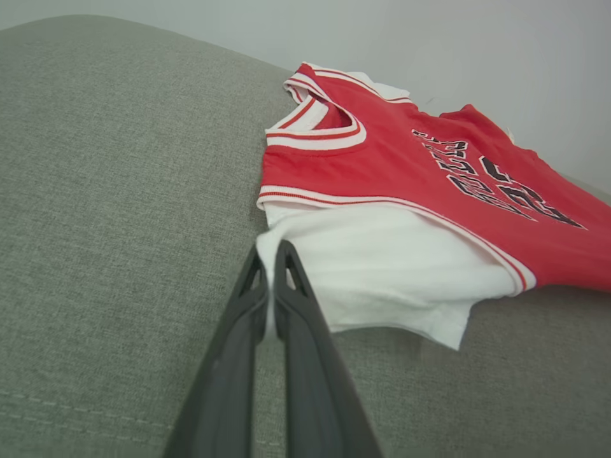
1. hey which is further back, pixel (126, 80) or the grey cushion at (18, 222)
pixel (126, 80)
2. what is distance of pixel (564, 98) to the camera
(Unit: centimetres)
~65.6 cm
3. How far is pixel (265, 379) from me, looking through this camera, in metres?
~0.132 m
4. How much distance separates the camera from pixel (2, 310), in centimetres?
~10.9 cm
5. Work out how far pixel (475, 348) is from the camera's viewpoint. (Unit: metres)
~0.184 m
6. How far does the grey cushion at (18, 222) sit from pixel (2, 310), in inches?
~1.7 in
